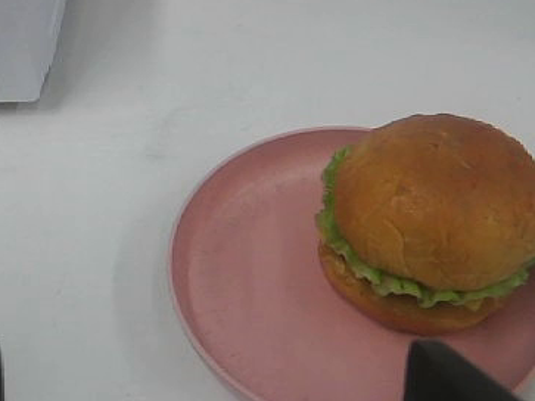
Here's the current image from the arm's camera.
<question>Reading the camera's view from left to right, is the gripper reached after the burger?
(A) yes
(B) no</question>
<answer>B</answer>
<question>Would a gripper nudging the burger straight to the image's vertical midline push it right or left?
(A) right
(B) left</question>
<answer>B</answer>
